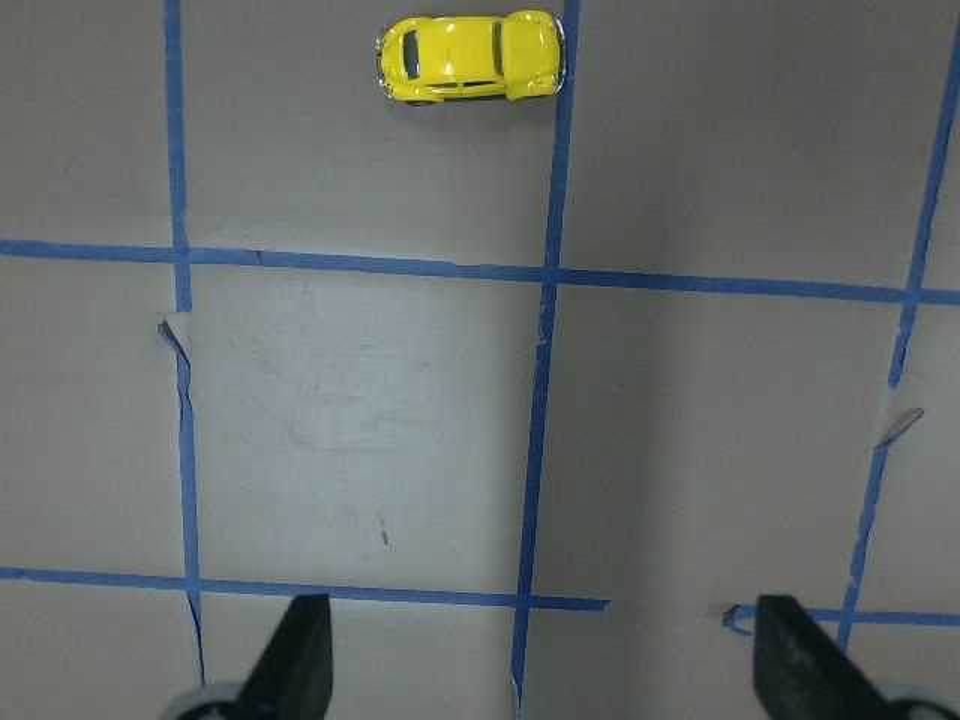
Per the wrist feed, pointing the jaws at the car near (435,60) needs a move up.
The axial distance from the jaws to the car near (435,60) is twenty-seven centimetres.
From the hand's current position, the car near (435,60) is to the left.
